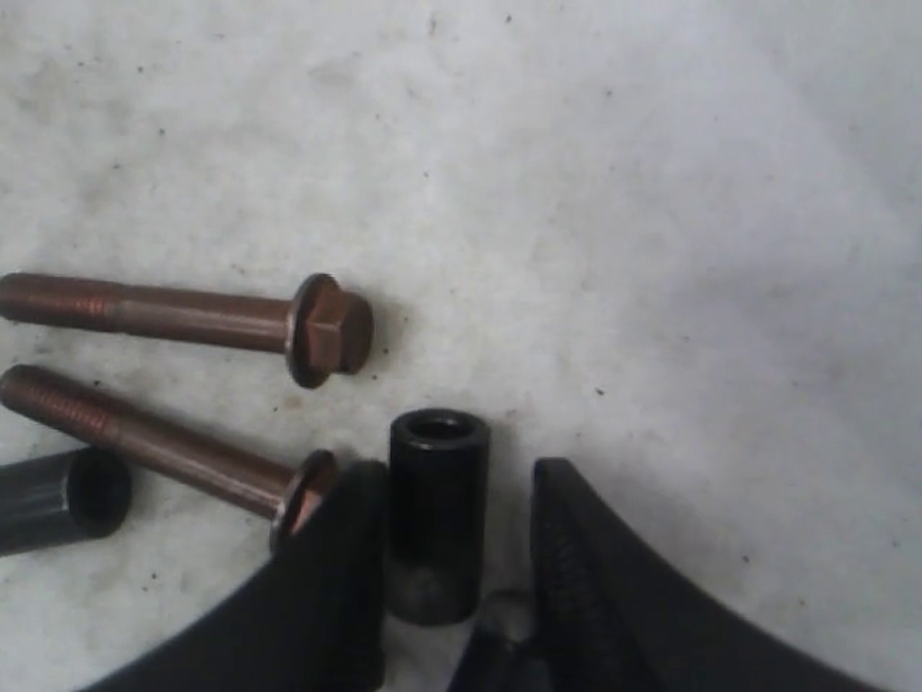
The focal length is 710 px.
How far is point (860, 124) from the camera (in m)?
0.113
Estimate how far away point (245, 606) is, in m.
0.074
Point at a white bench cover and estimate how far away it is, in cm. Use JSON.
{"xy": [690, 215], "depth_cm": 11.9}
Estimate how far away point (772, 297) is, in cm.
11.9
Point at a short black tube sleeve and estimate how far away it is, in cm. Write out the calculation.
Position in the image: (437, 506)
Edges: (431, 625), (441, 409)
Span in the image = sqrt((441 - 431)^2 + (625 - 409)^2) = 216 px
True span ≈ 3.7 cm
Depth = focal length * true span / span in the image = 710 * 3.7 / 216 = 12.2 cm
